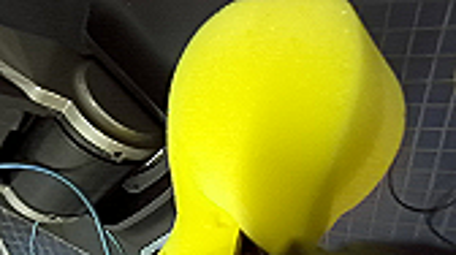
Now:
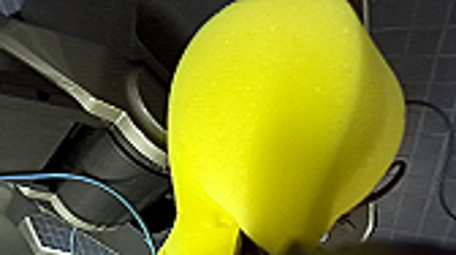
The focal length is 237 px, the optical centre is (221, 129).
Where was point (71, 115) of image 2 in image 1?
[18, 104]
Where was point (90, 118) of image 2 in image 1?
[37, 107]
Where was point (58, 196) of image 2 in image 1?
[11, 188]
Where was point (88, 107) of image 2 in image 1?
[33, 96]
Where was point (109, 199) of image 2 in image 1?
[64, 189]
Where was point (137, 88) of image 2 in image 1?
[85, 80]
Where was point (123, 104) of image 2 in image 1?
[69, 93]
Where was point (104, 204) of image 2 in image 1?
[57, 193]
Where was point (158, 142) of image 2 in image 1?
[107, 131]
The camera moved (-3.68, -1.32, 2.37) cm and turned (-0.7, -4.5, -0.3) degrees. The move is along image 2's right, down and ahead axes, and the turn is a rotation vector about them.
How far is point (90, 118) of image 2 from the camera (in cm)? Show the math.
In image 1: (37, 107)
Lens distortion: small
With the camera's turn undone = (37, 107) rotated by (0.7, 4.5, 0.3) degrees = (65, 104)
Disparity in x = 65 - 90 = -25 px
Pixels from centre = 65 - 221 = -156 px
Depth = (focal length * move right - pixels from centre * move ahead) / disparity = (237 * (-3.68) - (-156) * 2.37) / (-25) = (-872.16 - (-369.72)) / (-25) = -502.44 / (-25) = 20.1 cm
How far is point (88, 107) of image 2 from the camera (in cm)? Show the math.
In image 1: (33, 96)
Lens distortion: small
With the camera's turn undone = (33, 96) rotated by (0.7, 4.5, 0.3) degrees = (61, 94)
Disparity in x = 61 - 88 = -27 px
Pixels from centre = 61 - 221 = -160 px
Depth = (focal length * move right - pixels from centre * move ahead) / disparity = (237 * (-3.68) - (-160) * 2.37) / (-27) = (-872.16 - (-379.2)) / (-27) = -492.96 / (-27) = 18.3 cm
